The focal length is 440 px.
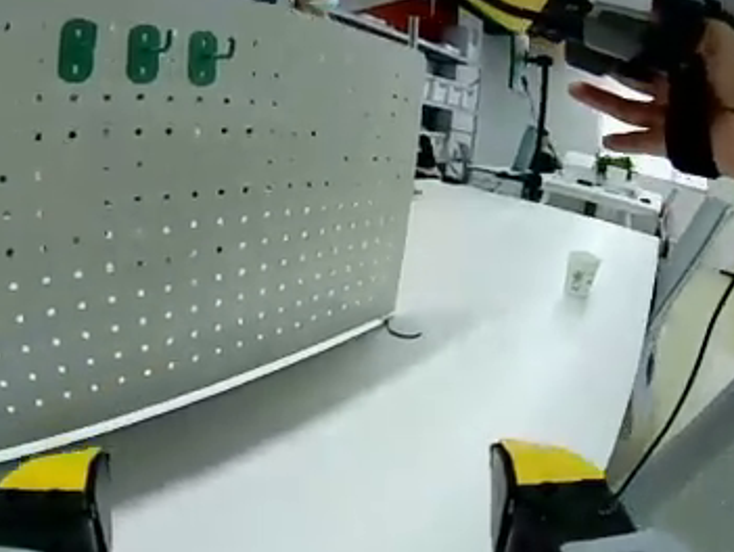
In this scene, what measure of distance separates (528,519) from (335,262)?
0.428m

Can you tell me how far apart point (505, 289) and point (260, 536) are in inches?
25.68

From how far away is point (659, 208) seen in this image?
112.53 inches

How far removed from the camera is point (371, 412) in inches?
16.87

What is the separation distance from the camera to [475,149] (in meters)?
5.394

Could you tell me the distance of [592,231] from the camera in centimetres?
150.1

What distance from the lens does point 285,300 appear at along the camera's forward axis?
1.490ft

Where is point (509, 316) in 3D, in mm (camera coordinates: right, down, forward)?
(232, 68, 693)

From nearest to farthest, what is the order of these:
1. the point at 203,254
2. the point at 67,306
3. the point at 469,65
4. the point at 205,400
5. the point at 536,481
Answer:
the point at 536,481
the point at 67,306
the point at 203,254
the point at 205,400
the point at 469,65

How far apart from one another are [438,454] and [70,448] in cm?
32.5

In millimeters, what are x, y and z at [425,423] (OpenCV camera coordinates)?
(61, 146, 422)

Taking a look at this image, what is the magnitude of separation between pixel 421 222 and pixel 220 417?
0.950 meters

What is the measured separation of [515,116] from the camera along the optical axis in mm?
5075

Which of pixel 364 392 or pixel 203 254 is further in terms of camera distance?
pixel 364 392

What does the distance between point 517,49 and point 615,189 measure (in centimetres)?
213.9

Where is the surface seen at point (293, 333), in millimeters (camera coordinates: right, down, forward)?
(-80, 64, 483)

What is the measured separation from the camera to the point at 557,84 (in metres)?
5.103

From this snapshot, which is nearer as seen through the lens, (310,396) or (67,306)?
(67,306)

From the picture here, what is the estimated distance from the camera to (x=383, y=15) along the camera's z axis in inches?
161.37

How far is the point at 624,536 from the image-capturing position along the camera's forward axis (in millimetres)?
66

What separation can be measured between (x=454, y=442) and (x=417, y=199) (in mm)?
1283

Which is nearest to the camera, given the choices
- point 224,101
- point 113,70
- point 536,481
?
point 536,481

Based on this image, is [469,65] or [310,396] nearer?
[310,396]
